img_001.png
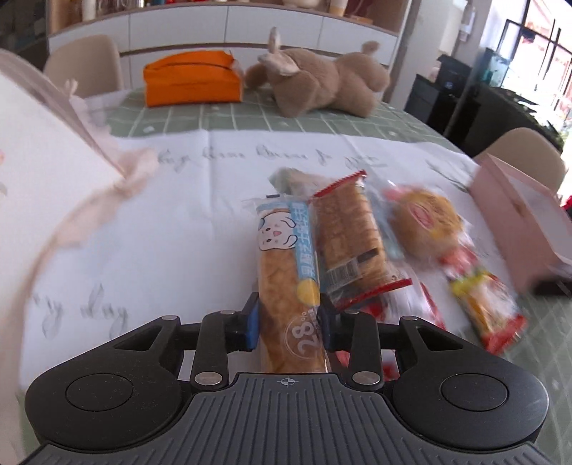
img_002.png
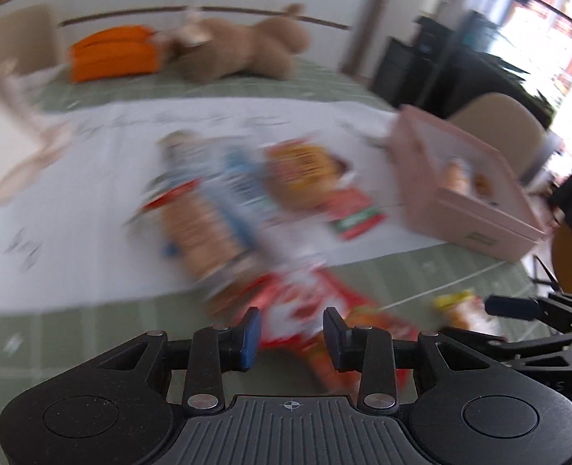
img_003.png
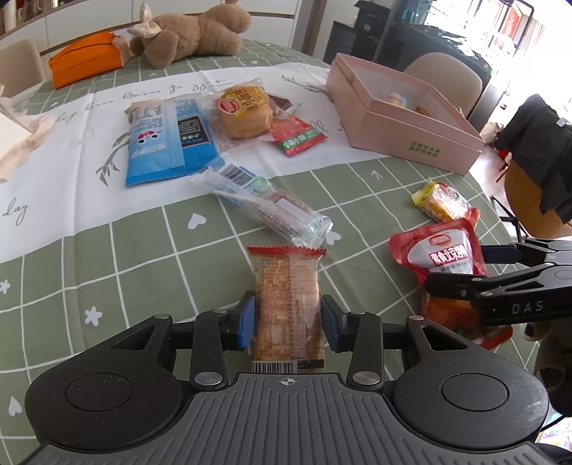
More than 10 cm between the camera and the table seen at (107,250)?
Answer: yes
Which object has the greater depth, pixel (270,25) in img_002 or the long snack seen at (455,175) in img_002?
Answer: pixel (270,25) in img_002
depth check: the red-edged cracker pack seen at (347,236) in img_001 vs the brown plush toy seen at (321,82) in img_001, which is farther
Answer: the brown plush toy
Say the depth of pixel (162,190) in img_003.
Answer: 20.7 cm
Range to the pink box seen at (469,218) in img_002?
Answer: 27.1 cm
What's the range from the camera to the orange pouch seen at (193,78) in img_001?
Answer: 32.4 cm
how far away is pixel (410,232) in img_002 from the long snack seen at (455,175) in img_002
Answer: 13.8 cm
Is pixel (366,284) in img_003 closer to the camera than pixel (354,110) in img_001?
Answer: yes
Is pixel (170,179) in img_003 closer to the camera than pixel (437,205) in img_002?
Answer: yes
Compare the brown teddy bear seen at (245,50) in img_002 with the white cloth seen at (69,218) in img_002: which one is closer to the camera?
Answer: the white cloth
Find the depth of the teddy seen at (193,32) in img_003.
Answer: 35.3 cm
